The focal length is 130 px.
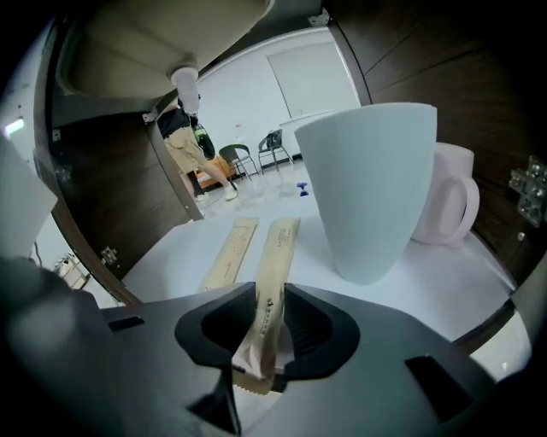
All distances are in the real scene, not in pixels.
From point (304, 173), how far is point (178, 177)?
1.374 metres

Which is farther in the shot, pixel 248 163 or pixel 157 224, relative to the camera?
pixel 248 163

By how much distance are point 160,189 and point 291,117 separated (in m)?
3.009

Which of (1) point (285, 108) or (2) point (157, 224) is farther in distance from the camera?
(1) point (285, 108)

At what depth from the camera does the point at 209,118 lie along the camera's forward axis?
248.0cm

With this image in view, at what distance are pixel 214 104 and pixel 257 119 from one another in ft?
3.751

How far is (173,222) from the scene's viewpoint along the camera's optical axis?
1.461 feet

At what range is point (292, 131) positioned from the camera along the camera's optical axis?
6.782 ft

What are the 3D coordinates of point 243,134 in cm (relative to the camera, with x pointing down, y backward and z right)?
(-186.6, -250.2, -63.7)

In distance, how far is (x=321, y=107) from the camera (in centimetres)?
216.1

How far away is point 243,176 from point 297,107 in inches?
77.33

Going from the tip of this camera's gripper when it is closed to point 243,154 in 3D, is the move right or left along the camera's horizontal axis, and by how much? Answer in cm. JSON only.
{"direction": "left", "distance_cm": 51.0}

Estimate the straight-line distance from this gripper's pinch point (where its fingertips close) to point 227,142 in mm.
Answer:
3449

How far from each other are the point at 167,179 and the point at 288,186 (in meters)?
1.067

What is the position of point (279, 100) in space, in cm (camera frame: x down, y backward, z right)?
(-251.8, -215.6, 14.2)

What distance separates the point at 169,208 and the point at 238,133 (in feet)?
9.028

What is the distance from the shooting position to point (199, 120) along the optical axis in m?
2.525

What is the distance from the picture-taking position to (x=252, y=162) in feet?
8.728

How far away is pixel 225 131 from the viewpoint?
2627 millimetres

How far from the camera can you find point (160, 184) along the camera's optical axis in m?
0.400

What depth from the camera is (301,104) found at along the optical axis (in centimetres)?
219.4

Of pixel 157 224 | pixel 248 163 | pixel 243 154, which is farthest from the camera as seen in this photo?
pixel 248 163

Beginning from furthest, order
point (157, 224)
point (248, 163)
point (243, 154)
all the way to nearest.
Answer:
point (248, 163) → point (243, 154) → point (157, 224)

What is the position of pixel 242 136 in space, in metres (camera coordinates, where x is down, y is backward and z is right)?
(-1.817, -2.527, -0.658)

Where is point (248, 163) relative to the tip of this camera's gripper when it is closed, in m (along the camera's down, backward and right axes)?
(-1.298, -2.604, -0.524)

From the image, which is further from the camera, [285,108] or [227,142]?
[227,142]
